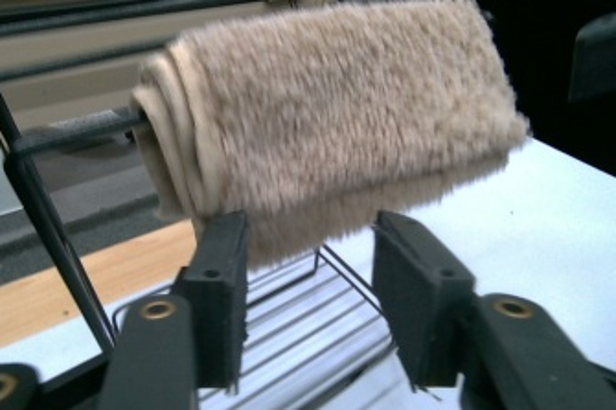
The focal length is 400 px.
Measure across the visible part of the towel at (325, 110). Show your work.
Real size ≈ 12.4 cm
Endpoints: (151, 177), (495, 46)
Size in pixels = √((495 − 151)² + (177 − 46)²) = 368 px
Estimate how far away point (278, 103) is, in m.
0.11
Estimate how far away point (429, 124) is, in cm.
12.6
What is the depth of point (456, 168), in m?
0.13
